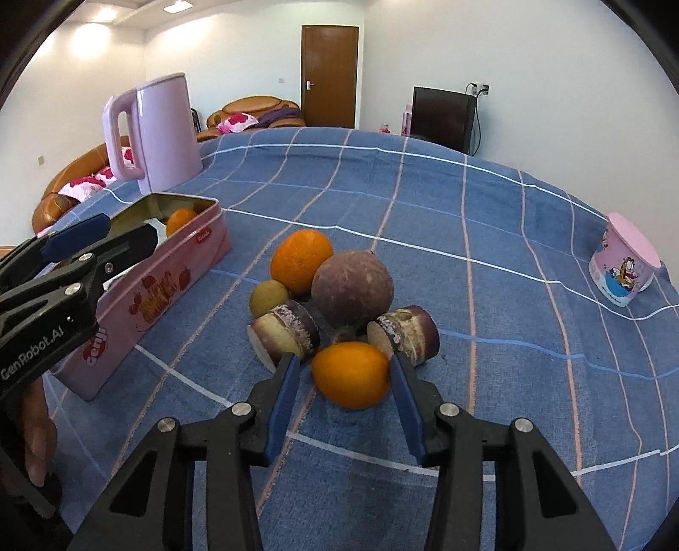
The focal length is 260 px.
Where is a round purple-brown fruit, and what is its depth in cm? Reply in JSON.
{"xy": [351, 288], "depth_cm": 13.4}
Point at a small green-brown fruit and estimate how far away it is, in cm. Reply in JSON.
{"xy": [268, 297], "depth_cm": 15.1}
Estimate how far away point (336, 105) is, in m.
3.391
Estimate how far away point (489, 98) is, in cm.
101.9
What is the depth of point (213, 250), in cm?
20.2
